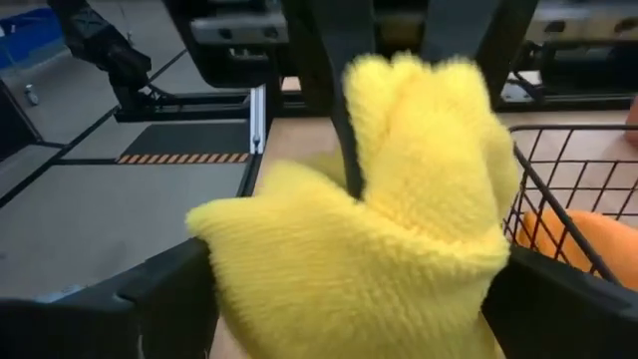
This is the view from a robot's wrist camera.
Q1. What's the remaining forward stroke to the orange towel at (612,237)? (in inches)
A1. 3.3

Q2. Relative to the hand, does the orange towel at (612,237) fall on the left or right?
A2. right

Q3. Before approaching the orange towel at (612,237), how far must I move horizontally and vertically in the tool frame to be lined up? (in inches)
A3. right: 6.9, down: 2.0

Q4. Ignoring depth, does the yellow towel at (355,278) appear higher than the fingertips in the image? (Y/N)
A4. N

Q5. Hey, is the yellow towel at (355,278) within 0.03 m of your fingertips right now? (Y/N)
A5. N

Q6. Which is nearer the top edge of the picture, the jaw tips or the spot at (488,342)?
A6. the jaw tips

